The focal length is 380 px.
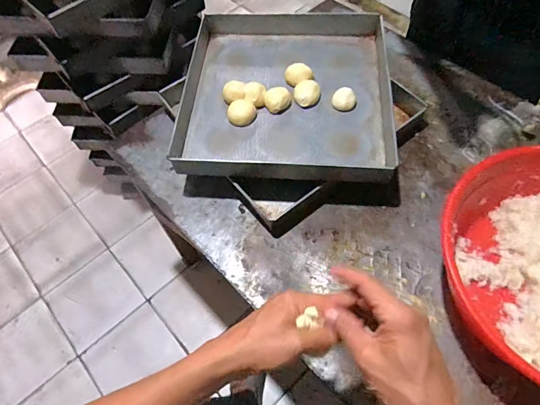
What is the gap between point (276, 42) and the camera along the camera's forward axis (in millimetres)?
992

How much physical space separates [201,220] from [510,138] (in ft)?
2.393

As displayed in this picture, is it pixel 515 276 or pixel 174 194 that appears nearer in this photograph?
pixel 515 276

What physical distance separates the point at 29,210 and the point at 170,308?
33.25 inches

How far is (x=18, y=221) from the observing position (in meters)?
1.733

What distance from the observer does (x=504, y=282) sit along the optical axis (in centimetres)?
69.5

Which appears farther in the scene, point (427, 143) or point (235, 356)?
point (427, 143)

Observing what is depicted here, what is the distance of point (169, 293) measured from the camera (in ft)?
5.031

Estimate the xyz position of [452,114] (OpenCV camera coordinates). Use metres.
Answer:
(0.440, -0.212, 0.904)

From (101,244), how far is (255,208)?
1163 mm

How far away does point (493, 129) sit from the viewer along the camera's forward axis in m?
0.881

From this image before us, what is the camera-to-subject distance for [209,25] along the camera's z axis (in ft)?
3.221

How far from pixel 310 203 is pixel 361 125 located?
0.705 ft

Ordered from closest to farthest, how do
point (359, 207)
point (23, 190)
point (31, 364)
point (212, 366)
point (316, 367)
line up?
point (212, 366)
point (316, 367)
point (359, 207)
point (31, 364)
point (23, 190)

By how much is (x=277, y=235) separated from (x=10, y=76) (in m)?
1.983

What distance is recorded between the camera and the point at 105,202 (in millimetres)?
1697

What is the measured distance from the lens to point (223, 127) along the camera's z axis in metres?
0.866

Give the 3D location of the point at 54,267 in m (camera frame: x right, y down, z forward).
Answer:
(-0.924, 0.277, 1.615)

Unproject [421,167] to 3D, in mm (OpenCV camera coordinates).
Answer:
(339, -78, 841)

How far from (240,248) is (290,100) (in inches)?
14.03

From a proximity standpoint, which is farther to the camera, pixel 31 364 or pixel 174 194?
pixel 31 364

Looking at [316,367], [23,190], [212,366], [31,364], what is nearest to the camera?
[212,366]

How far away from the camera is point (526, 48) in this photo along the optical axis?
0.987 metres
